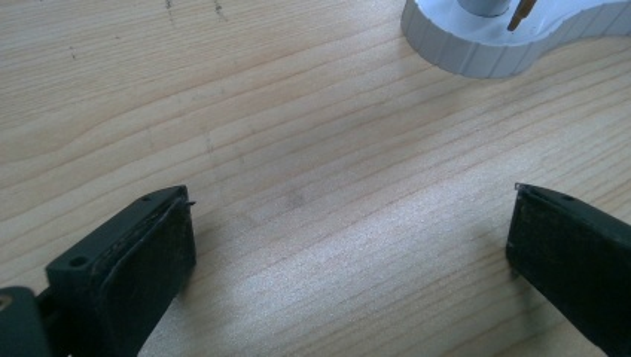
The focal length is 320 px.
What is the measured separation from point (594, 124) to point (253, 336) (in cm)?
13.7

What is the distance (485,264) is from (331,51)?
0.097m

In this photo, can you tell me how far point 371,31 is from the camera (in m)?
0.138

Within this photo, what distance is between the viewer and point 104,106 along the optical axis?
0.399 feet

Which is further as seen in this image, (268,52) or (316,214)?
(268,52)

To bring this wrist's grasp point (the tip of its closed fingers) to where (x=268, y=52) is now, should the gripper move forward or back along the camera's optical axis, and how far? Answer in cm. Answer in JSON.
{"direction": "forward", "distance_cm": 2.0}

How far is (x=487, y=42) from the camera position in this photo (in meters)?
0.116

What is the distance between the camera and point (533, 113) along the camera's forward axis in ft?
0.389

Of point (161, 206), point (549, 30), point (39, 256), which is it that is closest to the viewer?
point (161, 206)

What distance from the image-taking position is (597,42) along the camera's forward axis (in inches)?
5.30

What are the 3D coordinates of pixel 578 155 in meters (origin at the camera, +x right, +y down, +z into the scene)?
(0.091, -0.008, 0.111)

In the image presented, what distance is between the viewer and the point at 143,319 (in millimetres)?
66

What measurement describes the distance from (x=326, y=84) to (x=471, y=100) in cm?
5.5

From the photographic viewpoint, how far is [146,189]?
0.348 feet

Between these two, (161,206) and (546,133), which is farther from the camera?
(546,133)

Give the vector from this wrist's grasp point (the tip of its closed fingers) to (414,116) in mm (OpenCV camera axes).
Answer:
(27, -30, 5)

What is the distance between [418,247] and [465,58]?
7.5 centimetres

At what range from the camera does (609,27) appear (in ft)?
0.439

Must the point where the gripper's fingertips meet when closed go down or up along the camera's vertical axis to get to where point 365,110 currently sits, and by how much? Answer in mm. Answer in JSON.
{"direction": "up", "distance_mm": 33}

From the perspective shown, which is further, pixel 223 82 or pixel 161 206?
pixel 223 82

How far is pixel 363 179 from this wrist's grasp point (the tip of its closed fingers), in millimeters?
12

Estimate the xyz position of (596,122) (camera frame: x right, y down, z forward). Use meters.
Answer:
(0.102, -0.020, 0.117)

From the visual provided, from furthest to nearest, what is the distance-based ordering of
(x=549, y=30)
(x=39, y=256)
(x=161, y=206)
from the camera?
1. (x=549, y=30)
2. (x=39, y=256)
3. (x=161, y=206)

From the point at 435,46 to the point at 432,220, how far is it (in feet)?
0.227

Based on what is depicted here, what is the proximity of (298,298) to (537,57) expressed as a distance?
0.128m

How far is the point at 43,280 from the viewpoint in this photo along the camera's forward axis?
93 mm

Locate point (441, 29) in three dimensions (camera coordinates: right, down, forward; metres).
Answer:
(0.047, -0.056, 0.119)
